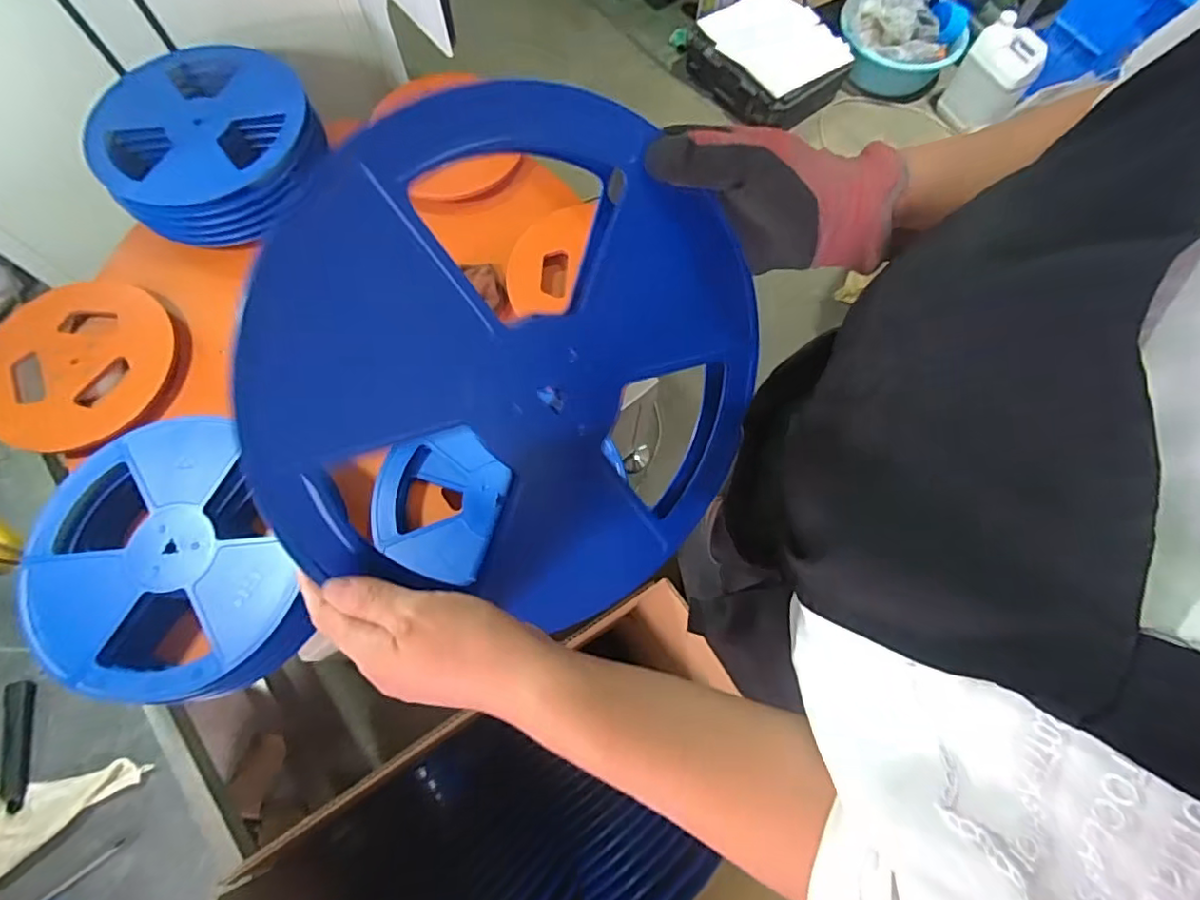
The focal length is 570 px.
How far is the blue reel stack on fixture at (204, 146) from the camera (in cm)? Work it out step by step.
Edge pixels: (81, 146), (327, 146)
Real size ≈ 38.6 cm
Size in the image = 327 − 81 = 246 px
Depth = focal length × real size ÷ size in the image = 570 × 38.6 ÷ 246 = 89.4 cm
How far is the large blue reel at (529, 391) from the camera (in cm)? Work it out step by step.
Edge pixels: (543, 80), (546, 631)
Real size ≈ 33.2 cm
Size in the image = √((546 − 543)² + (631 − 80)²) = 551 px
Depth = focal length × real size ÷ size in the image = 570 × 33.2 ÷ 551 = 34.3 cm
